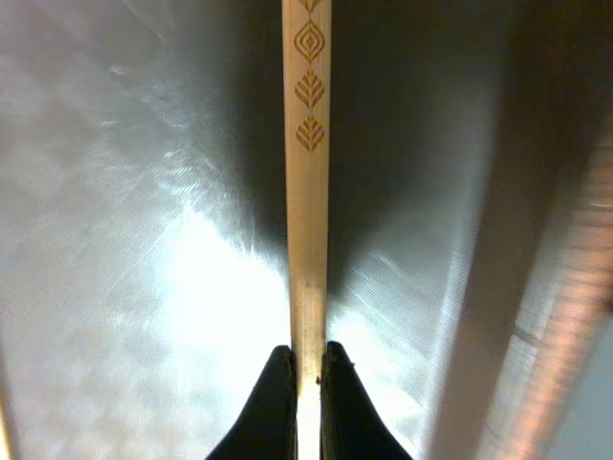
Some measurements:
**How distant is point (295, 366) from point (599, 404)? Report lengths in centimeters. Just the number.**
8.0

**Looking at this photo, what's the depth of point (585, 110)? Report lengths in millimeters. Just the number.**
82

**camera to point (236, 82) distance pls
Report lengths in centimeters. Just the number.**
8.4

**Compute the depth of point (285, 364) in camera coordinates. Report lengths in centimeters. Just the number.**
8.4

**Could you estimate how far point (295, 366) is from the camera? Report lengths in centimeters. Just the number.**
9.5

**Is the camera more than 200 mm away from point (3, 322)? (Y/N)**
N

